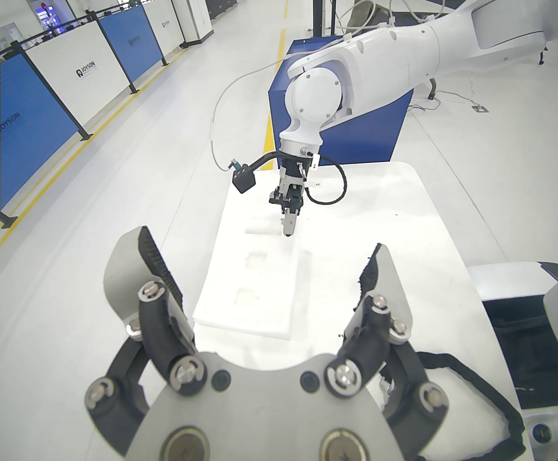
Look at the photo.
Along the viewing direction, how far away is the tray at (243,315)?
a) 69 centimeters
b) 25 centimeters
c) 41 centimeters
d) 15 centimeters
c) 41 centimeters

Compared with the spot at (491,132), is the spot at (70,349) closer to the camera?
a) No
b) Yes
b) Yes

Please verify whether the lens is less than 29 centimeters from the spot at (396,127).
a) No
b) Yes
a) No

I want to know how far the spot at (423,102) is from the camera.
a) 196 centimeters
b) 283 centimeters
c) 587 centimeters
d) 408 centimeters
a) 196 centimeters

